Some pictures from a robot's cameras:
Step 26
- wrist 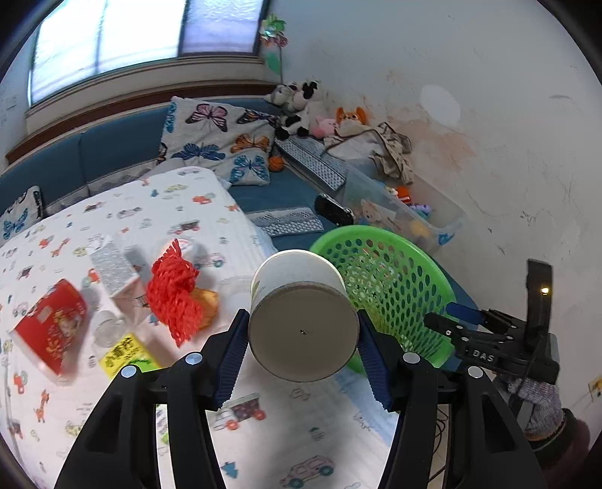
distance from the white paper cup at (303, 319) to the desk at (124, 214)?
Approximately 42.0 cm
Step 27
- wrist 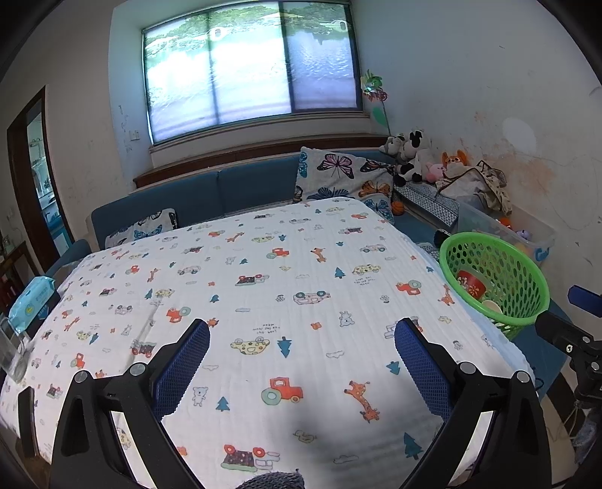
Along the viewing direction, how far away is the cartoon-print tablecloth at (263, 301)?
Approximately 34.3 cm
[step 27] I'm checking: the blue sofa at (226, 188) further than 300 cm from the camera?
Nope
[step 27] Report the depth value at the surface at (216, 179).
Approximately 127.4 cm
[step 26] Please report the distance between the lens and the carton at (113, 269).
Approximately 18.9 cm
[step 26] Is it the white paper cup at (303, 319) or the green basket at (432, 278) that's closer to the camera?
The white paper cup
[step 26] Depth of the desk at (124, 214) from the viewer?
Approximately 33.7 cm
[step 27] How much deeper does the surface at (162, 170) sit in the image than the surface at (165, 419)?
Approximately 124.5 cm
